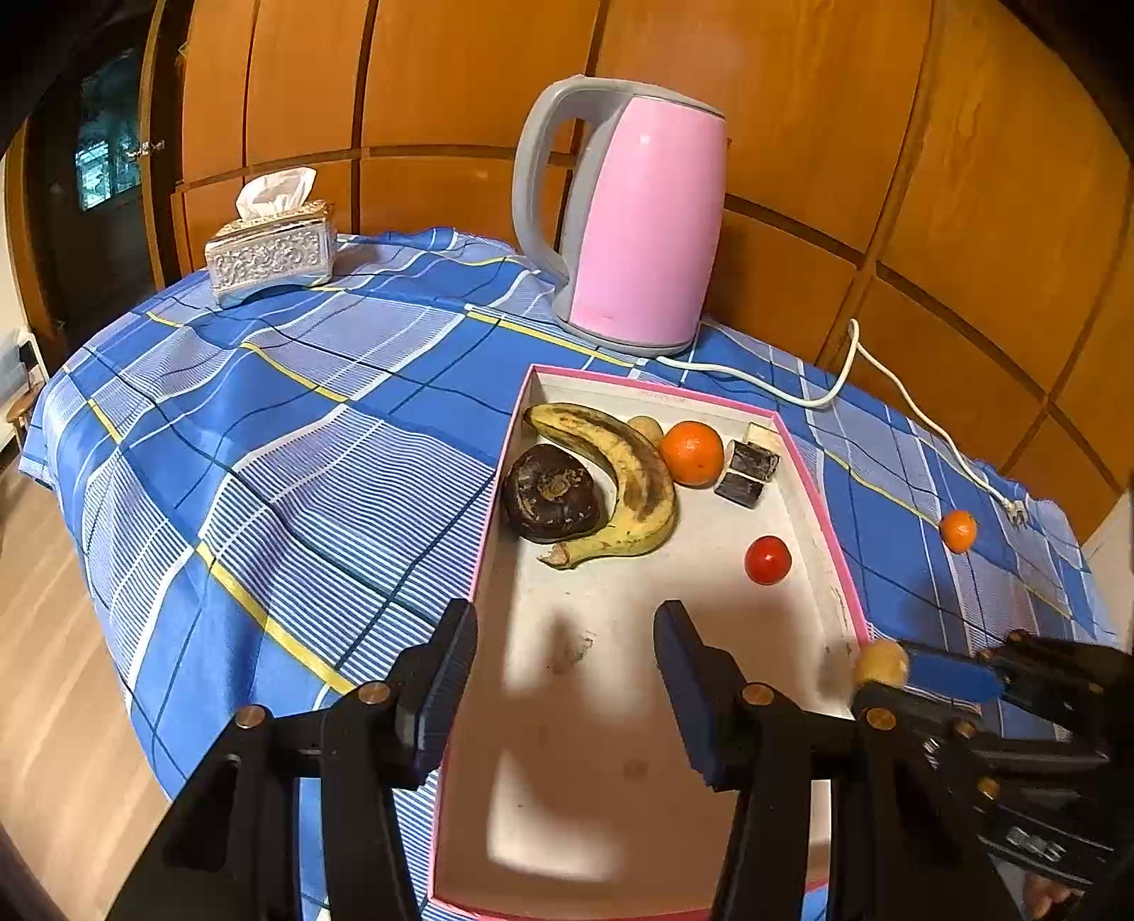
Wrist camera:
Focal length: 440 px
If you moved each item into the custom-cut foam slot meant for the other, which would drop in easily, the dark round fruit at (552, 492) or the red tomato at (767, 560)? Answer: the red tomato
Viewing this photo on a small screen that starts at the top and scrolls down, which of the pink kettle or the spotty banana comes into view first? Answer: the pink kettle
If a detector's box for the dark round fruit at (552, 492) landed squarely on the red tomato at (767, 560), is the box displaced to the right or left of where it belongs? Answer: right
